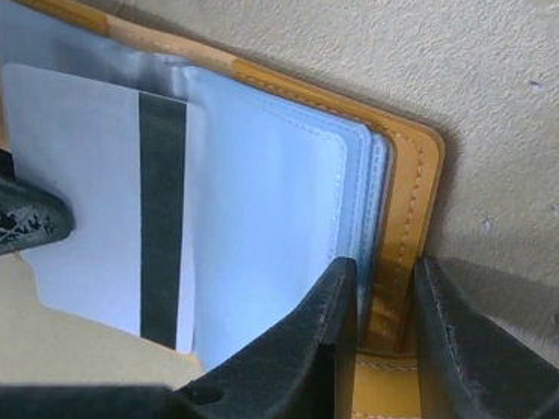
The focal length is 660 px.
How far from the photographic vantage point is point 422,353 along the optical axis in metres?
0.138

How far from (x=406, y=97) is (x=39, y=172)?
118 mm

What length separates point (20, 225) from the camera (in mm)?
196

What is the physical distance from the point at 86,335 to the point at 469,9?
0.190 m

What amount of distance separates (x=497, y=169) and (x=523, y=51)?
0.96 inches

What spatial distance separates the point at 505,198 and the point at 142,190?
0.101 m

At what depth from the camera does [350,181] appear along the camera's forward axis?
14.4 centimetres

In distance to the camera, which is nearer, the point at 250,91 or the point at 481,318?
the point at 481,318

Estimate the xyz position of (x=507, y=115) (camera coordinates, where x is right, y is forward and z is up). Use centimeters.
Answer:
(4.5, 12.4, 1.9)

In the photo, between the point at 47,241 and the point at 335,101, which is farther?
the point at 47,241

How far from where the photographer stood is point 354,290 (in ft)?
0.472

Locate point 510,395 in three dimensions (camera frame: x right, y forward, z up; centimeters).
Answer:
(2.6, 7.0, -2.1)

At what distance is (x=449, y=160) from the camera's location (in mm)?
135

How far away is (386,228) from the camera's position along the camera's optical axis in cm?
14.4

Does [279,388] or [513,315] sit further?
[513,315]

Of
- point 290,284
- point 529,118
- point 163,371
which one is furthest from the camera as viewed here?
point 163,371

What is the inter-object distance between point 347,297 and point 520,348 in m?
0.041

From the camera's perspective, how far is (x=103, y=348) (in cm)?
25.2

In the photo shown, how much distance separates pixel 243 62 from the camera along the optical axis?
0.161 meters

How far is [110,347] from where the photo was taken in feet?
0.813

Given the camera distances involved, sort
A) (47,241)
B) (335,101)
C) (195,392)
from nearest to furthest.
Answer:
1. (195,392)
2. (335,101)
3. (47,241)

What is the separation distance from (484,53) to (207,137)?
76 mm

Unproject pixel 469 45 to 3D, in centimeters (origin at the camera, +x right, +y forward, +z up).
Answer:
(3.7, 12.4, 3.2)
